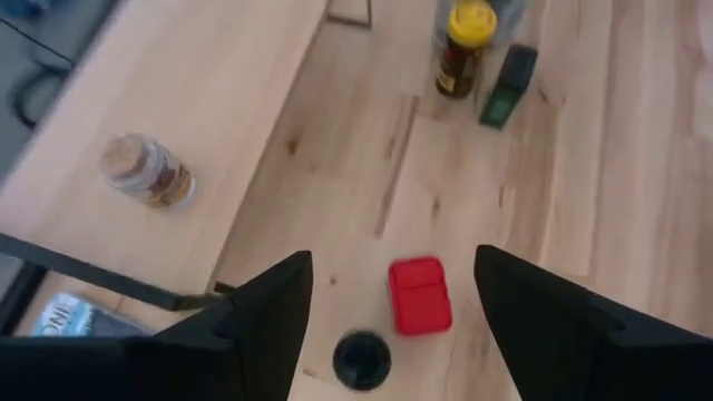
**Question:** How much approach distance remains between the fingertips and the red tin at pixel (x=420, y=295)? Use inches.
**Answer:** 6.4

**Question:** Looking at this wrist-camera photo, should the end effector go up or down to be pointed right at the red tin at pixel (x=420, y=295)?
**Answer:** down

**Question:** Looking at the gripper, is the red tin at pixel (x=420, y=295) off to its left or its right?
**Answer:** right

